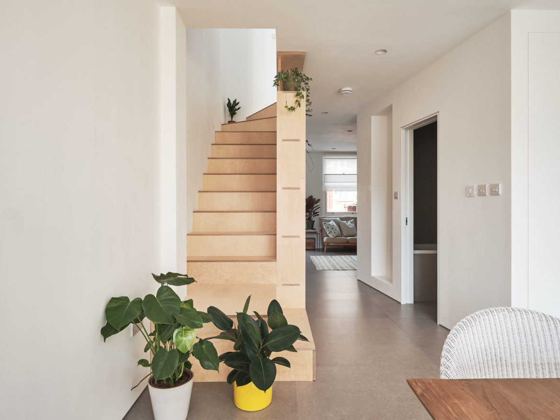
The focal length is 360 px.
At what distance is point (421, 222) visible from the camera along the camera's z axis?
5.22m

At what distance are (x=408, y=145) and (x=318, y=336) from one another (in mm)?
2363

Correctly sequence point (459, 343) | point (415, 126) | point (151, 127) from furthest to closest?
1. point (415, 126)
2. point (151, 127)
3. point (459, 343)

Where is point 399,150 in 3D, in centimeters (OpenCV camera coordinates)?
(136, -68, 412)

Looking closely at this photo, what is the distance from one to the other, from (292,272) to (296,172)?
2.55 ft

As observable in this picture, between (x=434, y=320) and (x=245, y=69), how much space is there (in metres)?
4.87

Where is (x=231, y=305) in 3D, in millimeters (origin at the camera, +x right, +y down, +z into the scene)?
(-329, 644, 2457)

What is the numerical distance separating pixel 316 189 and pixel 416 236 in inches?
184

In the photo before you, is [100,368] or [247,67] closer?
[100,368]

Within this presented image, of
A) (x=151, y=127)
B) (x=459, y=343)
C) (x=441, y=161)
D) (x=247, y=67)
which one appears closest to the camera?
(x=459, y=343)

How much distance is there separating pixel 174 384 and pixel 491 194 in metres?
2.44

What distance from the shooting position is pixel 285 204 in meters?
2.82

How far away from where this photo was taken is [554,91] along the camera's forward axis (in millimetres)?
2452

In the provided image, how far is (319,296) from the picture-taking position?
444 cm

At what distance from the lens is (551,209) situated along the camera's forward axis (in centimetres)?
245

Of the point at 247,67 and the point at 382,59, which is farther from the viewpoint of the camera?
the point at 247,67

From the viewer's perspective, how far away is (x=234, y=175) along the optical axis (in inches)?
158

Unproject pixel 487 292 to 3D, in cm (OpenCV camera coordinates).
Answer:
(155, 61, 270)

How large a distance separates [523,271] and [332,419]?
165 centimetres

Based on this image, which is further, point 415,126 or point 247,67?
point 247,67

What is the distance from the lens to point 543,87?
2.45m

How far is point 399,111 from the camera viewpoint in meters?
4.11

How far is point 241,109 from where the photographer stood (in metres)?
6.07
